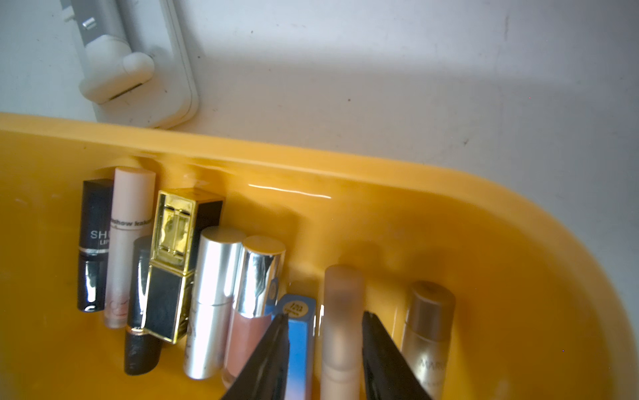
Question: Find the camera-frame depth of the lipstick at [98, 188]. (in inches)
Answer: 5.0 in.

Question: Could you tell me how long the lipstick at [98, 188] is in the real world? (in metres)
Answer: 0.078 m.

